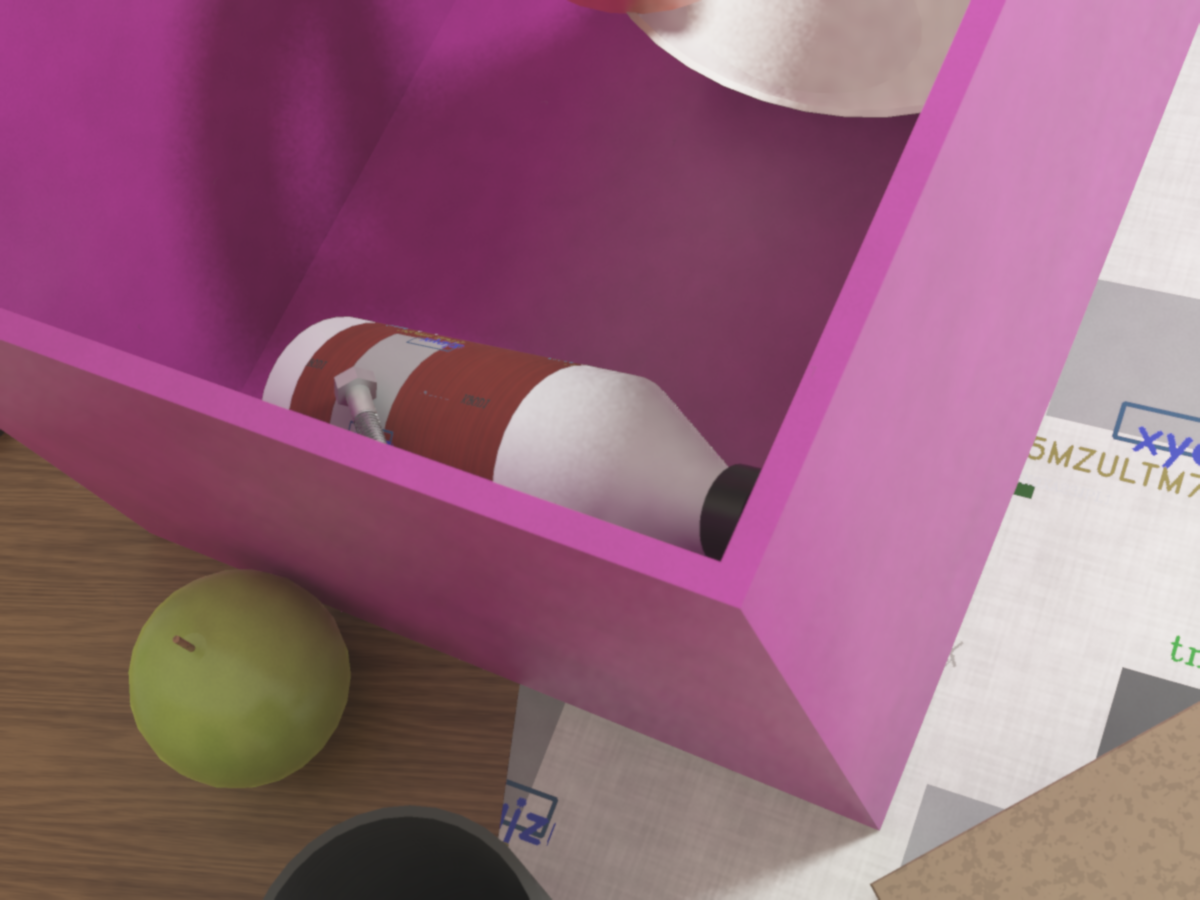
Input: What's the depth of the bolt @ (x=360, y=400) in this frame (centimetres)? Return JSON.
Output: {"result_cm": 51.3}
Input: What's the depth of pixel (x=255, y=719) in this frame (centimetres)? Return JSON.
Output: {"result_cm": 52.7}
Input: What's the depth of pixel (x=631, y=362) in this frame (centimetres)? Return JSON.
Output: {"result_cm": 60.3}
Input: What's the depth of pixel (x=462, y=269) in this frame (centimetres)? Return JSON.
Output: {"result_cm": 64.1}
